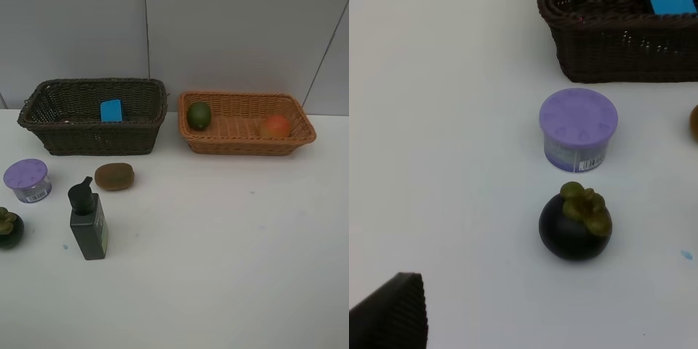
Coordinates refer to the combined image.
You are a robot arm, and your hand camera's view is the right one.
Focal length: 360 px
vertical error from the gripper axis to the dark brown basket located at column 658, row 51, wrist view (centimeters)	up: 3.5
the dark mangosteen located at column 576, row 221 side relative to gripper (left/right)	right
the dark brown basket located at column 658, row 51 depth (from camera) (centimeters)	46.0
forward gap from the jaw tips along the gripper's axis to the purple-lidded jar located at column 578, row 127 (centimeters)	29.5
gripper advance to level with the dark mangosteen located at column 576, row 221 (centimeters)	20.7
